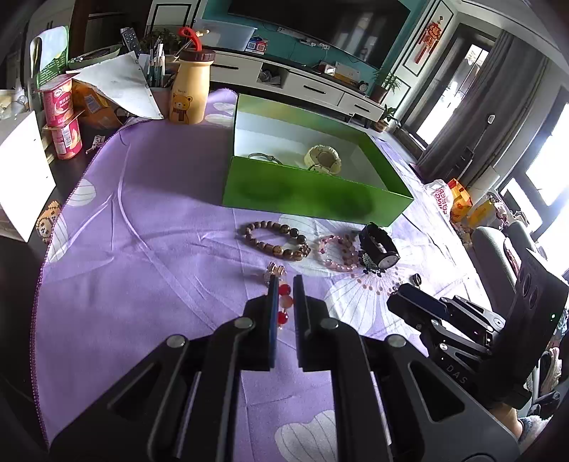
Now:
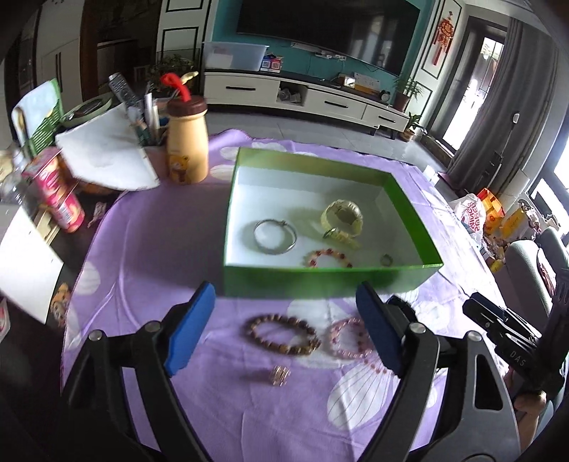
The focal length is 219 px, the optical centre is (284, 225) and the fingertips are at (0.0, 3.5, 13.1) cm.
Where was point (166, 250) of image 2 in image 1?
[166, 169]
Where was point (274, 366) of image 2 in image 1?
[269, 264]
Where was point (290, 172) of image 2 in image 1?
[279, 121]
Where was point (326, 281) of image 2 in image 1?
[312, 201]
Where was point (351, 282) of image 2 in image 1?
[333, 206]
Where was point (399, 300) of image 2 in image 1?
[376, 227]
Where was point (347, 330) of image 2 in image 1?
[332, 246]
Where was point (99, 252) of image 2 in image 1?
[97, 170]
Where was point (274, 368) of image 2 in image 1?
[270, 265]
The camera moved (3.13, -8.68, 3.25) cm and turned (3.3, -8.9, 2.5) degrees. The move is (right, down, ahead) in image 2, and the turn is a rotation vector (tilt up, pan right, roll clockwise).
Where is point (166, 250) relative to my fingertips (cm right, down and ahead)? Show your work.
Match in image 1: (166, 169)
Lens distortion: too large to triangulate
Estimated depth ≈ 24.9 cm
Right of the camera ≈ -15.0 cm
Down from the camera ≈ 3.2 cm
Offset = (right, down, depth) - fingertips = (-15.0, 3.2, 24.9) - (0.0, 3.5, 13.1) = (-15.0, -0.3, 11.8) cm
Between the fingers? no
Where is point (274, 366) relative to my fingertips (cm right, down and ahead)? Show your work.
Match in image 1: (269, 264)
Lens distortion: too large to triangulate
Estimated depth ≈ 18.9 cm
Right of the camera ≈ -1.1 cm
Down from the camera ≈ 14.4 cm
Offset = (right, down, depth) - fingertips = (-1.1, 14.4, 18.9) - (0.0, 3.5, 13.1) = (-1.1, 10.9, 5.8) cm
Between the fingers? no
